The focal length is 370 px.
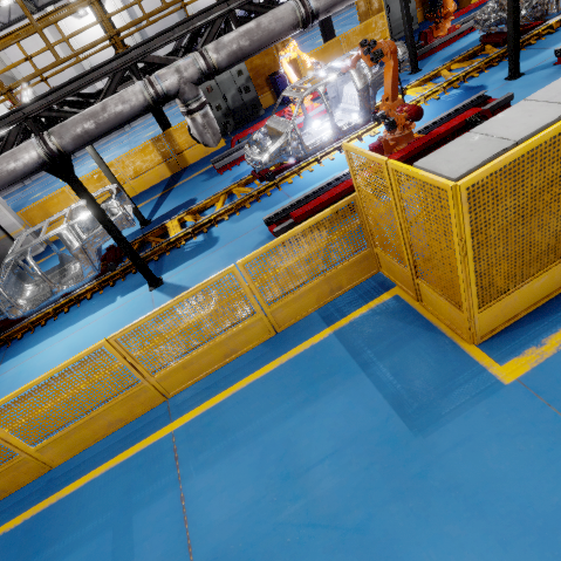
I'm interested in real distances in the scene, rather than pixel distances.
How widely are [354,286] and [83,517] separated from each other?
196 inches

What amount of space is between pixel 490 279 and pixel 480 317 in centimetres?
53

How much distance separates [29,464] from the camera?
556cm

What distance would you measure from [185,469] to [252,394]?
4.15ft

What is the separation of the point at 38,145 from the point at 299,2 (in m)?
5.08

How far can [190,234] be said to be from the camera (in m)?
9.85

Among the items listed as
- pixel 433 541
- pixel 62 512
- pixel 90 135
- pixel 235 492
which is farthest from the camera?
pixel 90 135

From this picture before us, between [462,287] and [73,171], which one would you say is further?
[73,171]

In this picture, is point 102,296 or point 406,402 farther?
point 102,296

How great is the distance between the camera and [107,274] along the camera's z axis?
9594 mm

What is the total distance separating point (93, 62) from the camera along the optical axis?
25.2 metres

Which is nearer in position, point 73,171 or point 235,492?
point 235,492

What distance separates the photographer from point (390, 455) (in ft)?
13.2

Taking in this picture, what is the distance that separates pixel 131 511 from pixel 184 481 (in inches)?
29.5

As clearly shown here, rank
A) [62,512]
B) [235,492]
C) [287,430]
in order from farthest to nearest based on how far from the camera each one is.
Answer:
[62,512]
[287,430]
[235,492]

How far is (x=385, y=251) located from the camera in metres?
5.55

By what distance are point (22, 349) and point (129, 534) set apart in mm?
6379

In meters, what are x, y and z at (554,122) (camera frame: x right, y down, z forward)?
(2.56, -1.48, 3.52)

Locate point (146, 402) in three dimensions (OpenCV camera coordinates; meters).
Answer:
(-2.07, 1.89, 5.79)

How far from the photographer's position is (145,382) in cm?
557

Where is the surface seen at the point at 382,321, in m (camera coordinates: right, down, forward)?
(1.46, 0.59, 5.39)

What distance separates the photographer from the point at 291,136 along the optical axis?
935cm

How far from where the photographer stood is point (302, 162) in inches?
396
